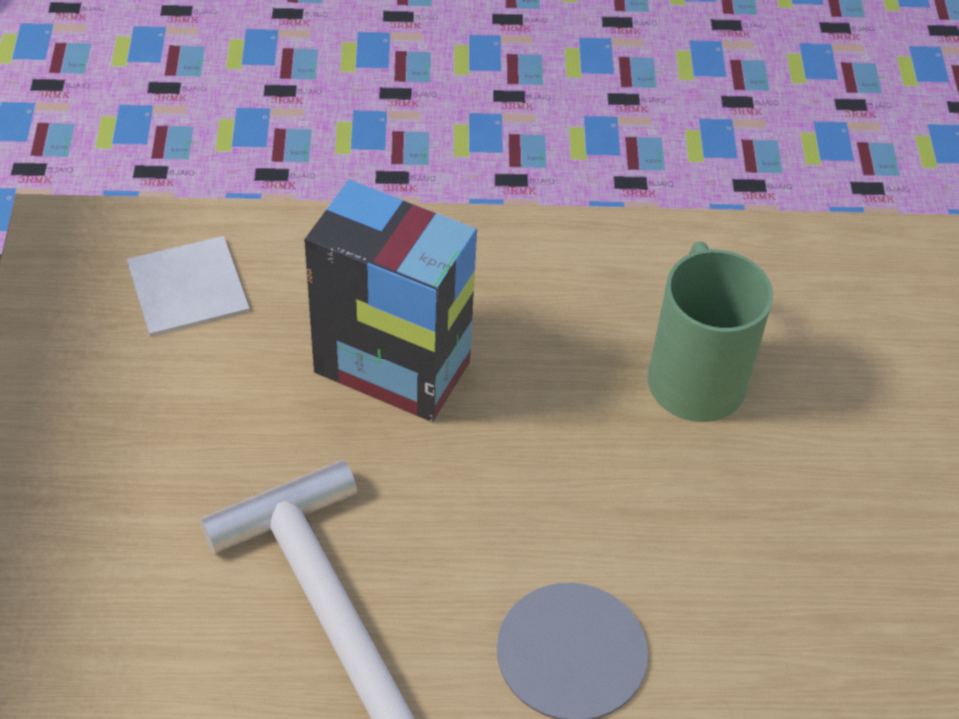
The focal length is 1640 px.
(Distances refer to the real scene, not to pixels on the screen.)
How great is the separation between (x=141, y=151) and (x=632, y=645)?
60.66 inches

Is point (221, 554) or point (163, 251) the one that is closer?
point (221, 554)

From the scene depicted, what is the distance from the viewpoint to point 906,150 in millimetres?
2505

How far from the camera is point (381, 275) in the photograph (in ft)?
3.679

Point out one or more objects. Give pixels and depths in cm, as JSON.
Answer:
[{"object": "hammer", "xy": [314, 572], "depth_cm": 112.2}, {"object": "box", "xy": [390, 299], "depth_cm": 113.7}]

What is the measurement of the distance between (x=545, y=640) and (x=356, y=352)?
25.5 cm

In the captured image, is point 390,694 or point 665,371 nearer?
point 390,694

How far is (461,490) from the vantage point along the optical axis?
1196mm

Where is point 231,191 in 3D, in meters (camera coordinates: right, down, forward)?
(-0.364, -0.247, 2.401)

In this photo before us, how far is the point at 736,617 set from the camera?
1.142 meters

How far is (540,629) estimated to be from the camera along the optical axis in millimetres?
1126

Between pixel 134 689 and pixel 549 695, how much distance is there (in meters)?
0.277

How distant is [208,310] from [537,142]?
4.178 feet

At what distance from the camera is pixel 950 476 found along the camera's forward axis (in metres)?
1.220

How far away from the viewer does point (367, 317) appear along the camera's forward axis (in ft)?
3.826

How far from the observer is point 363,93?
2.535 meters

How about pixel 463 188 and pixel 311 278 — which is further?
pixel 463 188

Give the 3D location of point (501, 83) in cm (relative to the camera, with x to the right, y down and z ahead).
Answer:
(3.5, -43.2, 256.0)
